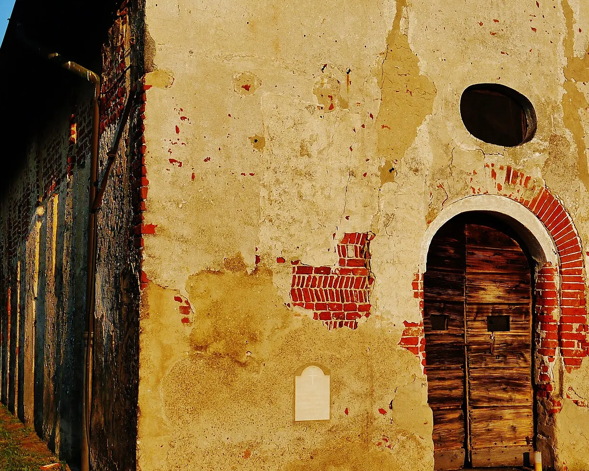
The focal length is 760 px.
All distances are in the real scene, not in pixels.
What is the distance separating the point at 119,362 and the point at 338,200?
2118 mm

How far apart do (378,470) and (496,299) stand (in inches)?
77.9

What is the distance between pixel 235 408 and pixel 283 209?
1.54m

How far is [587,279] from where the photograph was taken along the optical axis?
6.87 meters

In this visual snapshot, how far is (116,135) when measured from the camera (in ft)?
21.1

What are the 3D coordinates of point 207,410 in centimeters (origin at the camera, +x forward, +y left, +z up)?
(570, 62, -127)

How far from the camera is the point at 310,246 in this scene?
239 inches

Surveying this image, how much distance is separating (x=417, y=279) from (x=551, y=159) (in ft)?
5.93

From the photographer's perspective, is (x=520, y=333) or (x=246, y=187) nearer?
(x=246, y=187)

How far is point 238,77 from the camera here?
5.99 meters

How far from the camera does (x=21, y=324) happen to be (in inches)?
488

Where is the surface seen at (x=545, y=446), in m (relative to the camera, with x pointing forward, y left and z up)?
(6.78, -2.25, -1.89)

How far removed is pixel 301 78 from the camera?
6.16 meters

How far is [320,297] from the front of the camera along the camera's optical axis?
6048 mm

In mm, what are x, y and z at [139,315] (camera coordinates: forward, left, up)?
(5601, 1095, -567)

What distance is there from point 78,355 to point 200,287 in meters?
2.79

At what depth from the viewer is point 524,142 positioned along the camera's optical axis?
6.82 m

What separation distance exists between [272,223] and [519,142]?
2.58 m

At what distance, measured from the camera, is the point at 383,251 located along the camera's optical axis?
6228 mm

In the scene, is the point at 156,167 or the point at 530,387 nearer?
the point at 156,167
